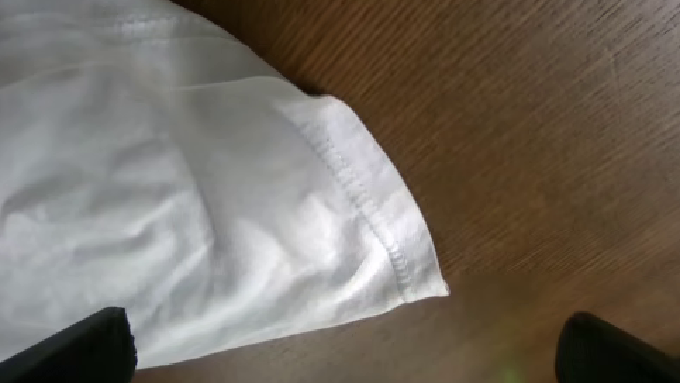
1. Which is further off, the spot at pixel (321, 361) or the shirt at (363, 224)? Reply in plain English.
Of the spot at pixel (321, 361) and the shirt at (363, 224), the one farther from the camera is the spot at pixel (321, 361).
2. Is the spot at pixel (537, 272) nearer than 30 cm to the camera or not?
yes
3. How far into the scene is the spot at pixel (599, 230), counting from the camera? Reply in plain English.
The distance between the lens and the spot at pixel (599, 230) is 18.2 cm.
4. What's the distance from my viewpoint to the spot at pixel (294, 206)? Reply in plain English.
By my estimate, the spot at pixel (294, 206) is 18.1 cm from the camera.
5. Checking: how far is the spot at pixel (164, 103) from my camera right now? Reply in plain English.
The distance from the camera to the spot at pixel (164, 103) is 15.8 cm.
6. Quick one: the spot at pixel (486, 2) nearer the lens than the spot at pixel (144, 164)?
yes
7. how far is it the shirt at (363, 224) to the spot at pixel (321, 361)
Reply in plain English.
A straight line from the shirt at (363, 224) to the spot at pixel (321, 361) would be 10.3 cm long.
